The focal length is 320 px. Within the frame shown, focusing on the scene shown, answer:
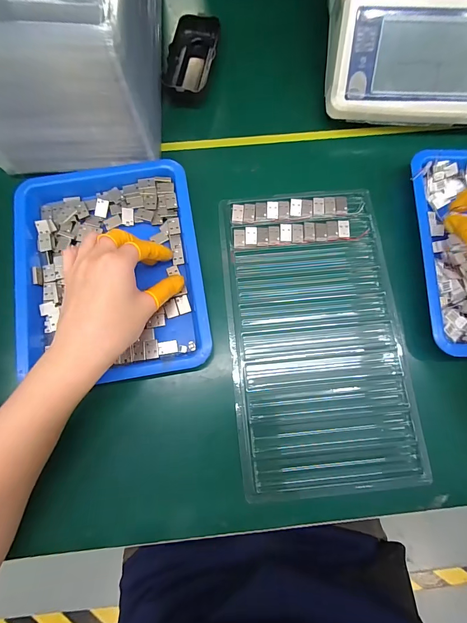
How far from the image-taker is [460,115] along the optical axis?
13.38 inches

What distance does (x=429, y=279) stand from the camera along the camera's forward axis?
30.1 cm

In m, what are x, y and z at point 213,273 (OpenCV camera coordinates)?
(-0.021, -0.041, 0.334)

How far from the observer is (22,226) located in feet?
1.021

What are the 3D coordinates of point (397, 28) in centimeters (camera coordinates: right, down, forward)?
(16.0, -27.6, 30.8)

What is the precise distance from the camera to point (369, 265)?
0.325 meters

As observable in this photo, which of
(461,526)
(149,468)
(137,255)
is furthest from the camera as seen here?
(461,526)

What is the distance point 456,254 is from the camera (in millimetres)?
319

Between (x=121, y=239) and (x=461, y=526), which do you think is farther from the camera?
(x=461, y=526)

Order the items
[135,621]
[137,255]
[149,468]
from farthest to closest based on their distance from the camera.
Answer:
[135,621] → [149,468] → [137,255]

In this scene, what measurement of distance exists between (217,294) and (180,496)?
0.192 m

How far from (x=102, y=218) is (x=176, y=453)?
0.813ft

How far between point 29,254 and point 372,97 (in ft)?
1.260

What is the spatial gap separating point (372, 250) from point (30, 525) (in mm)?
404

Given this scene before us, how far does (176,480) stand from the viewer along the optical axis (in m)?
0.291

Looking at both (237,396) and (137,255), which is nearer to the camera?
(137,255)

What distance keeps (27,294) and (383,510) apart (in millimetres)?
381

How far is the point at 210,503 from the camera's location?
0.283 metres

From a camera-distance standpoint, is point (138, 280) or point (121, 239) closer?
point (121, 239)

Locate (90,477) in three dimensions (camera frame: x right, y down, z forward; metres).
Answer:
(-0.128, 0.149, 0.284)

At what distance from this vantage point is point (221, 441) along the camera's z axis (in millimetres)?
296

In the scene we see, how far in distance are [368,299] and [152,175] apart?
10.08 inches

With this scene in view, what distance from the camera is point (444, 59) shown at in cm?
32.1
